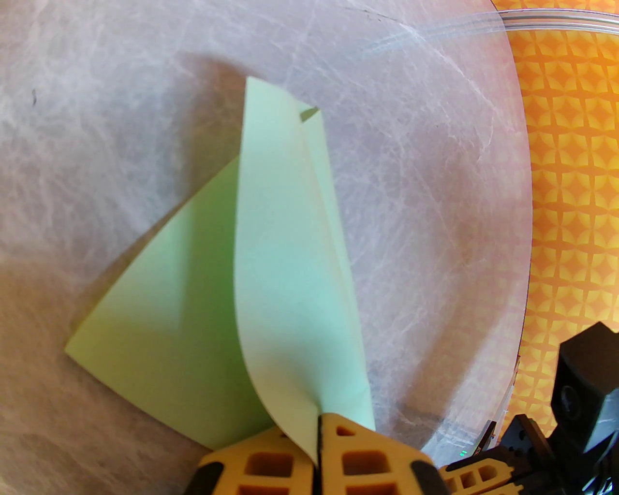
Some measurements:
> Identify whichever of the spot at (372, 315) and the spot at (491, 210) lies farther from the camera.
the spot at (491, 210)
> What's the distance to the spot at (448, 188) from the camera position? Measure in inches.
6.0 inches
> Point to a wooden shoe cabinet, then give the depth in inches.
not found
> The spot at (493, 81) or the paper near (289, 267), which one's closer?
the paper near (289, 267)
